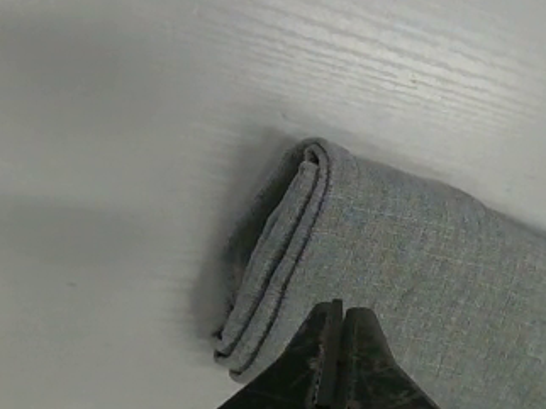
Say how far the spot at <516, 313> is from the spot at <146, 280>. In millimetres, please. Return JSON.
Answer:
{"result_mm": 133}
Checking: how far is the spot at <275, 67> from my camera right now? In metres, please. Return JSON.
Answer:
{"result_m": 0.218}
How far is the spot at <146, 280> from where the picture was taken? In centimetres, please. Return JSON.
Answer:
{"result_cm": 22.2}
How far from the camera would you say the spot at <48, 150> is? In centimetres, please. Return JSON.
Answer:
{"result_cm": 20.5}
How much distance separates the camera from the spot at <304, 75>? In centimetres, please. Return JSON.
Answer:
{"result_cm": 22.2}
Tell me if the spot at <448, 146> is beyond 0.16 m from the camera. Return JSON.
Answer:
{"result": true}
